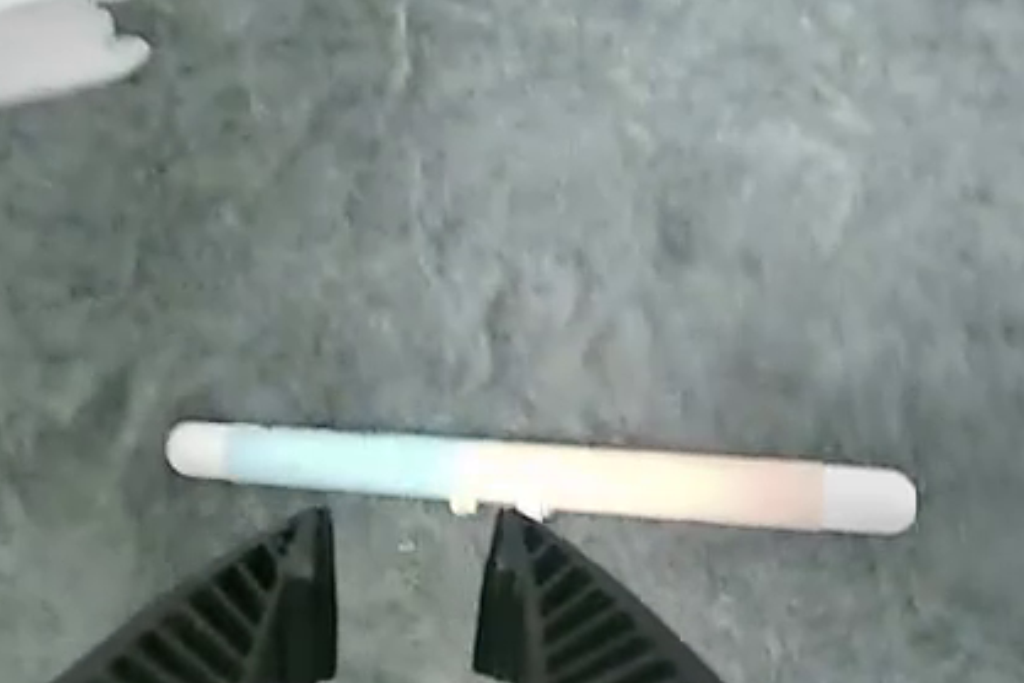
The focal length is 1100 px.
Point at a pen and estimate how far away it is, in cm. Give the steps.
Pixel: (541, 477)
Endpoints: (164, 456), (917, 506)
Apparent span = √((917 − 164)² + (506 − 456)²) = 755 px
Actual span ≈ 14.8 cm
Depth = focal length × actual span / apparent span = 1100 × 14.8 / 755 = 21.6 cm
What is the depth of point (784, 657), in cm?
19.8
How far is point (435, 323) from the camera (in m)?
0.231
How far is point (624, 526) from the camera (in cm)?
21.1
